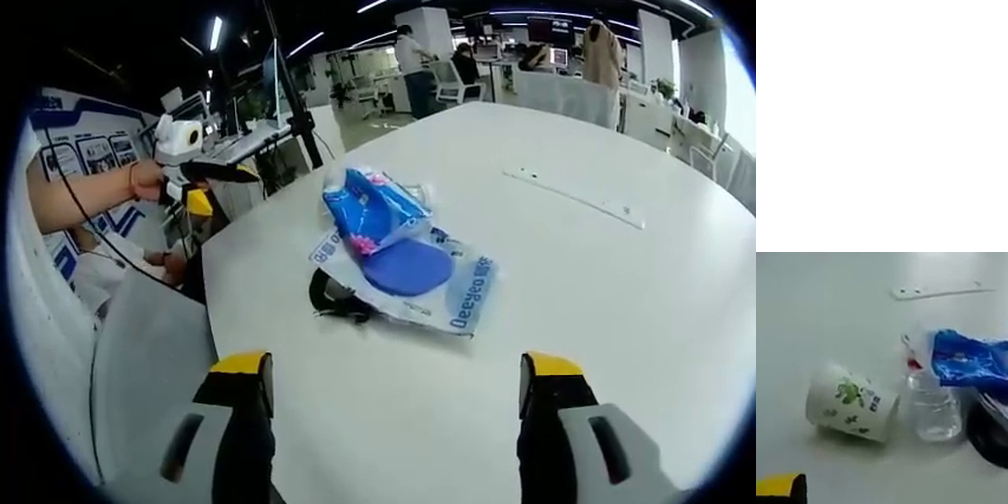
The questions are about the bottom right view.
I'd like the distance from the camera to the spot at pixel x=888, y=263. Give it in m. Answer in a sentence.
The estimated depth of the spot at pixel x=888, y=263 from the camera is 0.714m.
Is the paper cup located at x=849, y=404 in excess of 0.15m from the lens?
Yes
For this image, determine the depth of the spot at pixel x=791, y=407. Give it in m. Answer in a sentence.
From the lens, the spot at pixel x=791, y=407 is about 0.311m away.
need distance the spot at pixel x=859, y=474 to the paper cup located at x=849, y=404
Give it in m. Answer in a sentence.
In the real scene, the spot at pixel x=859, y=474 and the paper cup located at x=849, y=404 are separated by 0.071m, point to point.
Find the real distance, not the image one, between the spot at pixel x=944, y=419 and the spot at pixel x=791, y=407. Give it in m. Answer in a sentence.
The spot at pixel x=944, y=419 and the spot at pixel x=791, y=407 are 0.185m apart.
